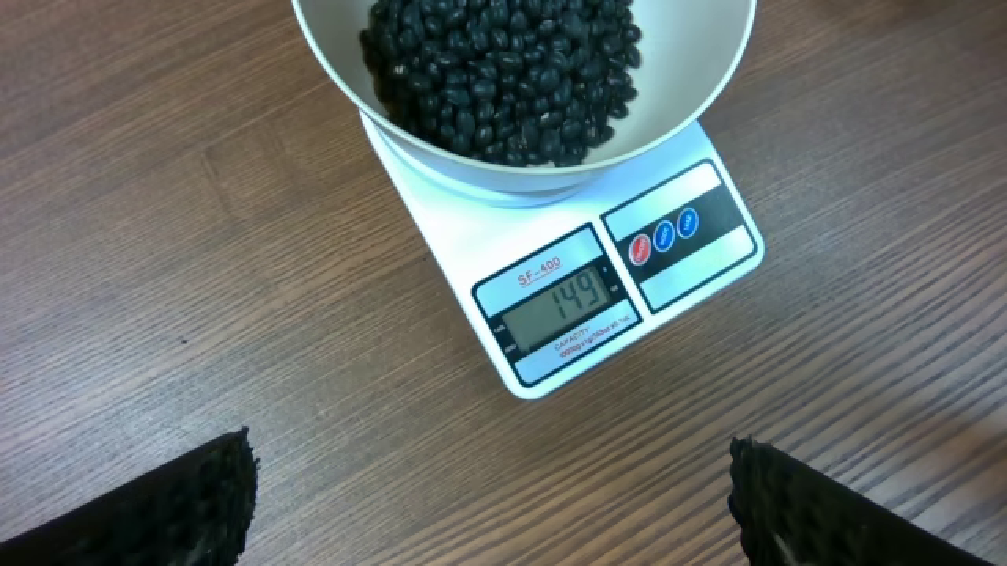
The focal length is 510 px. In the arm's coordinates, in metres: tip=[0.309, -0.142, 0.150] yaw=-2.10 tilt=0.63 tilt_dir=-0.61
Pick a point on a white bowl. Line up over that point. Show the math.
White bowl: at (697, 30)
Spot straight below the gripper: (485, 406)
Offset right in the image ≈ 0.085 m
Offset up in the image ≈ 0.156 m
Image right, in the arm's axes = (cos(yaw), sin(yaw)) = (cos(-2.10), sin(-2.10)) = (-0.505, -0.863)
Image up, in the arm's axes = (-sin(yaw), cos(yaw)) = (0.863, -0.505)
Move = offset right * image right + offset up * image up = 0.085 * (-0.505, -0.863) + 0.156 * (0.863, -0.505) = (0.092, -0.152) m
Goal = tip + move = (0.309, -0.142) + (0.092, -0.152) = (0.401, -0.294) m
Length of the move = sqrt(0.092^2 + (-0.152)^2) = 0.178 m
Lined up before the move (within 0.02 m)? 0.178 >= 0.02, so no
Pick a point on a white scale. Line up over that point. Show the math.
White scale: at (575, 269)
Spot straight below the gripper: (485, 406)
Offset right in the image ≈ 0.043 m
Offset up in the image ≈ 0.066 m
Image right, in the arm's axes = (cos(yaw), sin(yaw)) = (cos(-2.10), sin(-2.10)) = (-0.505, -0.863)
Image up, in the arm's axes = (-sin(yaw), cos(yaw)) = (0.863, -0.505)
Move = offset right * image right + offset up * image up = 0.043 * (-0.505, -0.863) + 0.066 * (0.863, -0.505) = (0.035, -0.070) m
Goal = tip + move = (0.309, -0.142) + (0.035, -0.070) = (0.344, -0.212) m
Length of the move = sqrt(0.035^2 + (-0.070)^2) = 0.078 m
Lined up before the move (within 0.02 m)? 0.078 >= 0.02, so no
